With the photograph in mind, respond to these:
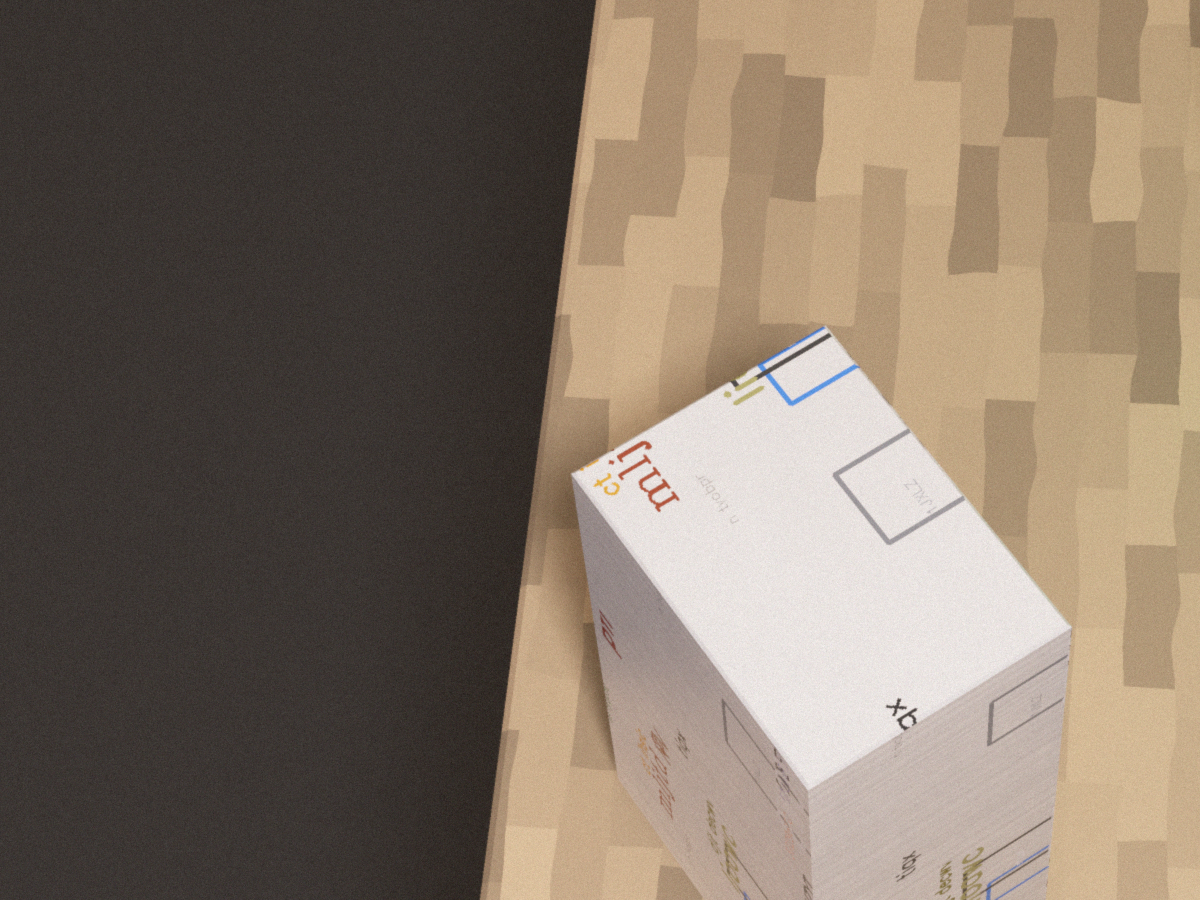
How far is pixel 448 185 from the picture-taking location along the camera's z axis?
6.097 ft

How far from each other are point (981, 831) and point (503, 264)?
3.390 feet

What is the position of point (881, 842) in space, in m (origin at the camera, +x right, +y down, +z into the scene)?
(0.063, 0.088, 0.792)

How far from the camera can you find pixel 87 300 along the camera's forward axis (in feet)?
6.028

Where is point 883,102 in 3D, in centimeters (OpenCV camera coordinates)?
(8.3, -10.2, 103.2)

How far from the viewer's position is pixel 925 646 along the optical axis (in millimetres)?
759

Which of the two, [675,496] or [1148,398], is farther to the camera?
[1148,398]

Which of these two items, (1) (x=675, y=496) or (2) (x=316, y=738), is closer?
(1) (x=675, y=496)

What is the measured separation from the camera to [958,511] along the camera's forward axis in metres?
0.776

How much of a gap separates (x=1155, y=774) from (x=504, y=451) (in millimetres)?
882

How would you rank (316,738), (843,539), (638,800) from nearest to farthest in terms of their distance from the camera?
(843,539)
(638,800)
(316,738)

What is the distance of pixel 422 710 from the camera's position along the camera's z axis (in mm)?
1702

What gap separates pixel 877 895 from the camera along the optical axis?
0.816m

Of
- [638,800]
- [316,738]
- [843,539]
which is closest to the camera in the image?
[843,539]

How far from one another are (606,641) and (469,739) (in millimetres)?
851

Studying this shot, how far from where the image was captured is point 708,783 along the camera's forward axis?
82.9cm

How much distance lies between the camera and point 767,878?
2.709 ft

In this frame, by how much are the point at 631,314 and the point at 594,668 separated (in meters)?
0.113

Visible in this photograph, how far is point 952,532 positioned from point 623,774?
173 millimetres

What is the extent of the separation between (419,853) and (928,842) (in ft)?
2.871

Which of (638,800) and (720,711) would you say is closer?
(720,711)

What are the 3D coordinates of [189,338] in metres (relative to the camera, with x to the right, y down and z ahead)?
(-0.212, -0.058, 1.821)

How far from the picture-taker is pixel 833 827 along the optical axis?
2.523 ft
